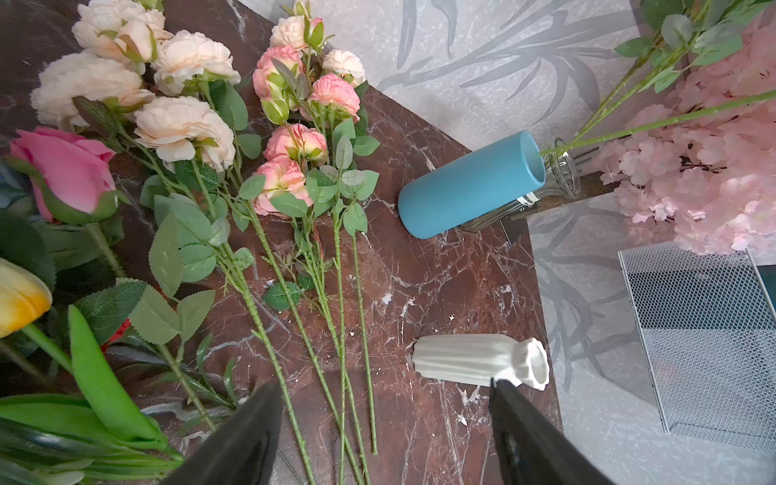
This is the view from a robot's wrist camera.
The direction from the blue vase at pixel (499, 172) to the white ribbed vase at pixel (473, 357) in the image: down or up?
A) down
B) up
-> A) down
Does the blue vase at pixel (499, 172) measure wider than 20 cm?
A) No
B) Yes
-> A) No
